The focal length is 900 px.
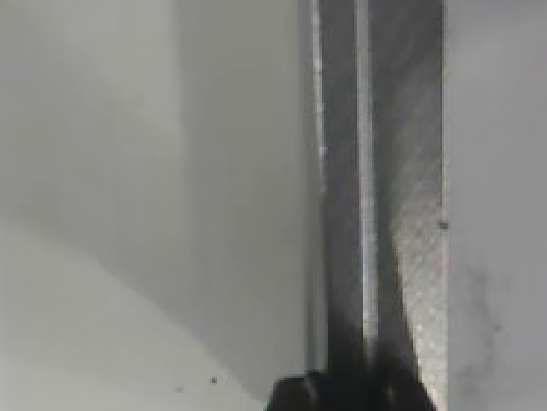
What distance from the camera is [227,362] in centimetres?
12.5

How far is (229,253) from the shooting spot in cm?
12.1

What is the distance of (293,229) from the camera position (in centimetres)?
12.1

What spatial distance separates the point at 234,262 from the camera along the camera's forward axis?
0.398ft

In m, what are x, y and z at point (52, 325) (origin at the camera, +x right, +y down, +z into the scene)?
(-0.029, 0.016, 0.122)

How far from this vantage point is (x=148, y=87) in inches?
4.47

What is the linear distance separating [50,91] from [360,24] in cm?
3.9

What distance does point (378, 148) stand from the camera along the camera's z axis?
112mm

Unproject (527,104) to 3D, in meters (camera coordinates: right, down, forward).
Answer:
(0.033, -0.013, 0.115)

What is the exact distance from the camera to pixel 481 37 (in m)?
0.11

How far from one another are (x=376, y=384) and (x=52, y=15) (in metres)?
0.06

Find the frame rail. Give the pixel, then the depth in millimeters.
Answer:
(380, 70), 109 millimeters

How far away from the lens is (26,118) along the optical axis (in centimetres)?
11.4

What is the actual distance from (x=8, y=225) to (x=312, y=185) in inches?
1.53
